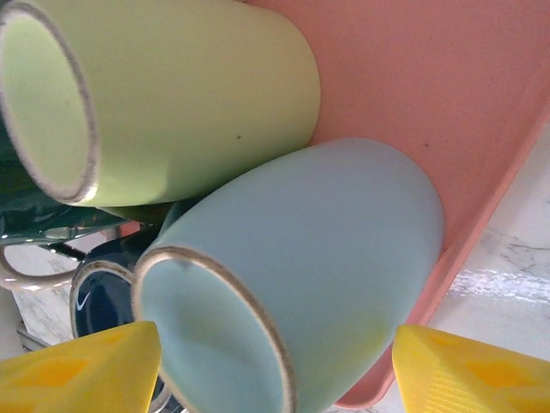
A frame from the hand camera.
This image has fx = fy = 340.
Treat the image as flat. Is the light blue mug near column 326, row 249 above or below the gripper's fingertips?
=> Above.
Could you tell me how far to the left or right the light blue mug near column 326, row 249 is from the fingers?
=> Right: 0.012 m.
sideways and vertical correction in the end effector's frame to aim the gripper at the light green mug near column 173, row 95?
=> Left: 0.031 m, up: 0.061 m.
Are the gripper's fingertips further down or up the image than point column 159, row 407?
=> Up.
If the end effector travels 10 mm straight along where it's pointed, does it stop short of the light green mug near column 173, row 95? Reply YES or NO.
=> YES.
